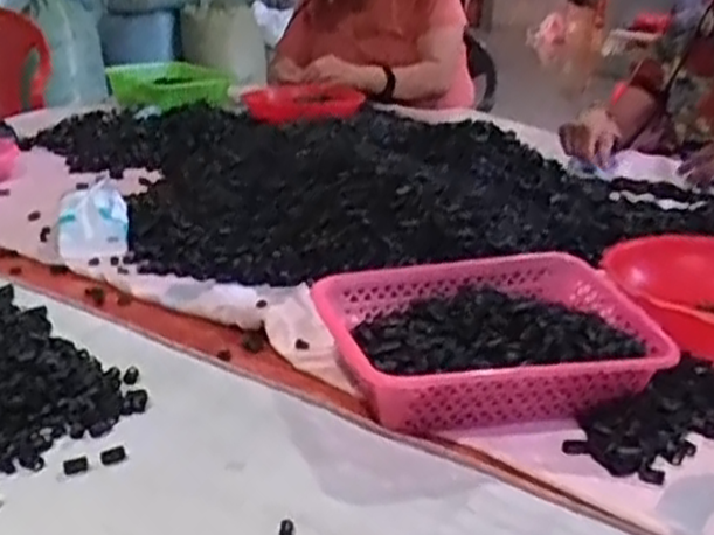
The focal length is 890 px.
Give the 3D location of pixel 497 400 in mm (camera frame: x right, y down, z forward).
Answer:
(122, 115, 778)

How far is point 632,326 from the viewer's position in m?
0.885

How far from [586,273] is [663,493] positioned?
27.3 cm

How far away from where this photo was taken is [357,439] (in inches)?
29.96

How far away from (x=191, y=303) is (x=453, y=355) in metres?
0.335

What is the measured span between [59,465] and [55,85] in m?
2.205

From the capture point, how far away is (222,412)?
79.3 centimetres

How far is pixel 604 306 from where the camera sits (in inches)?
36.42

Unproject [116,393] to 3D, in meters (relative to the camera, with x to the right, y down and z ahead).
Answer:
(-0.217, 0.113, 0.792)

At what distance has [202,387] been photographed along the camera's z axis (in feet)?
2.721

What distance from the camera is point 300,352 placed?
89.2cm

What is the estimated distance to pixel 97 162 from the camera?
1.405 meters

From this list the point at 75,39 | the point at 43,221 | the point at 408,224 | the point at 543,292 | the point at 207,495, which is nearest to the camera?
the point at 207,495

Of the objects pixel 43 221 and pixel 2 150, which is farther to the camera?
pixel 2 150

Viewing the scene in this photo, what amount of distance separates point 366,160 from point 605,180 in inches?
20.87

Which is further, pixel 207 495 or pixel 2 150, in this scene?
pixel 2 150

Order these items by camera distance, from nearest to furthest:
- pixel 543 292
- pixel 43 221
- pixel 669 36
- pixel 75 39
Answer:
1. pixel 543 292
2. pixel 43 221
3. pixel 669 36
4. pixel 75 39

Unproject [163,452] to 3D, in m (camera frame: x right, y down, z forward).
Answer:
(-0.160, 0.153, 0.726)

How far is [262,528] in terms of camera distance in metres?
0.650

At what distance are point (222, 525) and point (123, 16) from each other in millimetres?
2398

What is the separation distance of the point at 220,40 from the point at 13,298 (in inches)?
77.63

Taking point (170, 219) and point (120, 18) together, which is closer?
point (170, 219)

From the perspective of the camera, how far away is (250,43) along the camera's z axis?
2.827 meters
